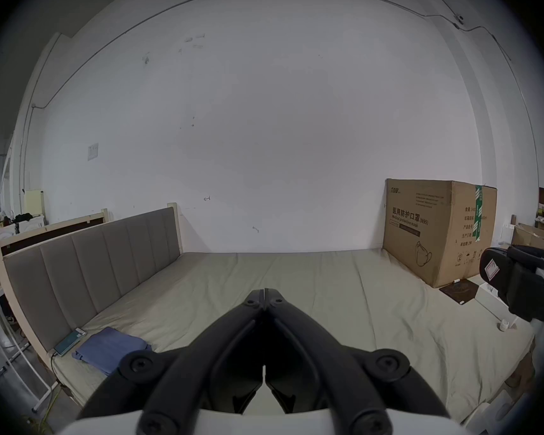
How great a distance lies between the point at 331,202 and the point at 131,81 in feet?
6.95

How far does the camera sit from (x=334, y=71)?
96.6 centimetres

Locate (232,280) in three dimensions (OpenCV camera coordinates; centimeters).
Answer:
(-19.1, 31.4, 84.2)

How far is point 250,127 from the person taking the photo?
109.1 cm

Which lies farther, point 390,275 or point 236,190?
point 236,190

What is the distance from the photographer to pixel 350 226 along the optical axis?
1.17 meters

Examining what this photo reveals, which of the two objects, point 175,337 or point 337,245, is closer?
point 175,337

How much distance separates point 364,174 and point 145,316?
1427 millimetres

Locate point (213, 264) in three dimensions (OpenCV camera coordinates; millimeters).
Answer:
(-349, 285, 1029)

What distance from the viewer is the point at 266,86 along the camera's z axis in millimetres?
1027

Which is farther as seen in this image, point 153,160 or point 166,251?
point 153,160

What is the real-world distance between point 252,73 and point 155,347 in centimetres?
158.0

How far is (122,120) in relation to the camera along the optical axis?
110.6 cm

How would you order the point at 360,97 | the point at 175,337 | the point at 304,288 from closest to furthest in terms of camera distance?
1. the point at 175,337
2. the point at 304,288
3. the point at 360,97

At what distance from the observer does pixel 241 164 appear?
1.14 meters

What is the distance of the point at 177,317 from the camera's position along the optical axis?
539 mm

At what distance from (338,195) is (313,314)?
0.80 metres

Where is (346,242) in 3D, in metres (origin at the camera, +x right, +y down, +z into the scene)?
(0.517, 0.176, 1.183)

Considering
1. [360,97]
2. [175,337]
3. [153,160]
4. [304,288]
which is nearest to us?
[175,337]

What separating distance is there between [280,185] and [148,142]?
110.8cm

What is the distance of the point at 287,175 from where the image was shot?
3.728ft

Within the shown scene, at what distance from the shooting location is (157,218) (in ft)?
3.16

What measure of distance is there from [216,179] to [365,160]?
101.8 cm
